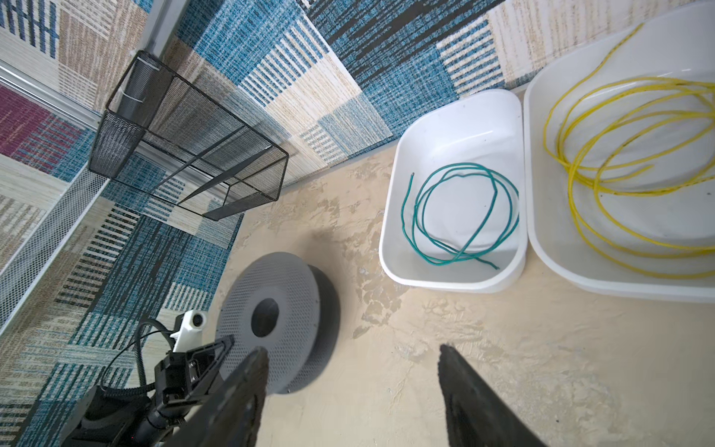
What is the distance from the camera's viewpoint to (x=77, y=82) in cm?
55.8

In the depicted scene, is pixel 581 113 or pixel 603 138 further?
pixel 581 113

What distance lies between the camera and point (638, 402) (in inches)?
7.56

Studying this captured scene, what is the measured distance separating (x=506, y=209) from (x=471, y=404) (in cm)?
29.1

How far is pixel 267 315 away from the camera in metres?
0.42

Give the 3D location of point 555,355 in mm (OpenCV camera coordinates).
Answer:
(186, 117, 232)

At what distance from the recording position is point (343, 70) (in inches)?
17.30

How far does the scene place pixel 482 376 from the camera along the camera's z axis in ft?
0.85

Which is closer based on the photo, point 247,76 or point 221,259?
point 247,76

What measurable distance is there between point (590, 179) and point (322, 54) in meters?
0.41

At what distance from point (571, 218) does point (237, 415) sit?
1.069 feet

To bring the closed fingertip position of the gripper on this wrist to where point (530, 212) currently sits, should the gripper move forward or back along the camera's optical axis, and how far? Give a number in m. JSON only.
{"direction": "forward", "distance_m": 0.136}

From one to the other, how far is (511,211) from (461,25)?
25.4 cm

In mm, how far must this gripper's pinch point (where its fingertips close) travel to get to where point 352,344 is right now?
308

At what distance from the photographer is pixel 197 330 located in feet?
1.45

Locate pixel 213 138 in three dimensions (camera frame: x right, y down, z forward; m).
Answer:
(-0.365, -0.201, 0.653)

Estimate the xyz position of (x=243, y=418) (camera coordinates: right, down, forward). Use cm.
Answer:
(-3.4, 5.7, 7.7)

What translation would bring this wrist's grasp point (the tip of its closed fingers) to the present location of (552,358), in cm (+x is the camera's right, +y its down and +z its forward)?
(18.5, 6.9, 13.7)

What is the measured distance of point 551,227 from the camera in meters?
0.25

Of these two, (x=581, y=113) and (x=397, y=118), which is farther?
(x=397, y=118)

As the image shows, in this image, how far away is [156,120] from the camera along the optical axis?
24.85 inches

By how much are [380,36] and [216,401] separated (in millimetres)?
447

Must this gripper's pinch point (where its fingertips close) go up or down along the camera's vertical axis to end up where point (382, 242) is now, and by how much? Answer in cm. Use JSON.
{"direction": "up", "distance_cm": 2.4}

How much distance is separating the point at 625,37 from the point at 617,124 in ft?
0.25

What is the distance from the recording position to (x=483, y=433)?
65mm

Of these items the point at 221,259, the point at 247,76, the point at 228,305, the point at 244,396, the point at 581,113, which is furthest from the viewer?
the point at 221,259

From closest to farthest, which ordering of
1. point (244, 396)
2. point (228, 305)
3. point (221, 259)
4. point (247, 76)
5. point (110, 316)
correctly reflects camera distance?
point (244, 396) < point (228, 305) < point (247, 76) < point (110, 316) < point (221, 259)
